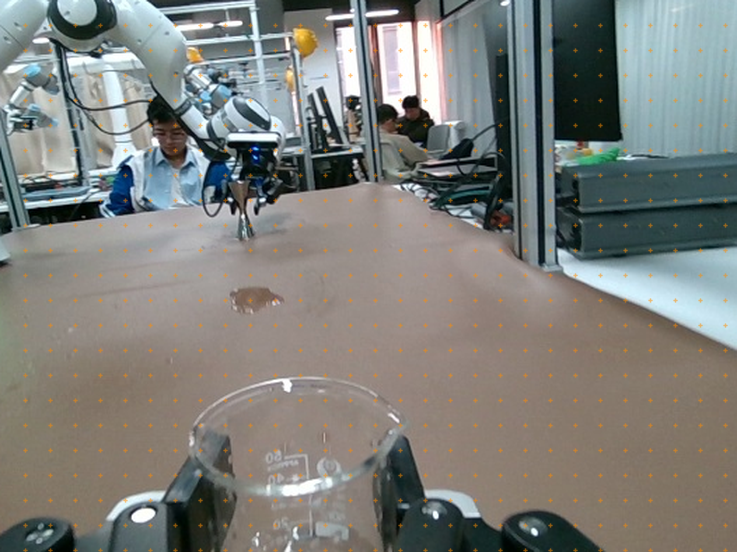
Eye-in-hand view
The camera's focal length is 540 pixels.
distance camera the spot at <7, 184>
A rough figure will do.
approx. 160 cm
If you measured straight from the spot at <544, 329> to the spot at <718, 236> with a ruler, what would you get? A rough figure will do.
approx. 42 cm
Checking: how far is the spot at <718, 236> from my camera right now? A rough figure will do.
approx. 77 cm
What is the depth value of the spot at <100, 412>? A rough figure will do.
approx. 44 cm
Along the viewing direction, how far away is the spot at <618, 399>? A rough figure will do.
approx. 40 cm
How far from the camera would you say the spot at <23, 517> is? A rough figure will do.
approx. 32 cm
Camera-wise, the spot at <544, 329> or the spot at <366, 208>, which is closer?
the spot at <544, 329>
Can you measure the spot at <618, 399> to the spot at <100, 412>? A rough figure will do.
approx. 41 cm
